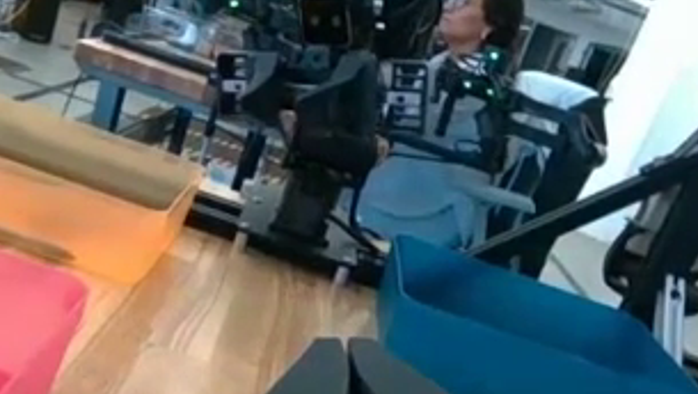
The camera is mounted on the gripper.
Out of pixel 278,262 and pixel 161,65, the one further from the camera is pixel 161,65.
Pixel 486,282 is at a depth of 0.743 m.
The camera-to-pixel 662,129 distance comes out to 4.324 m.
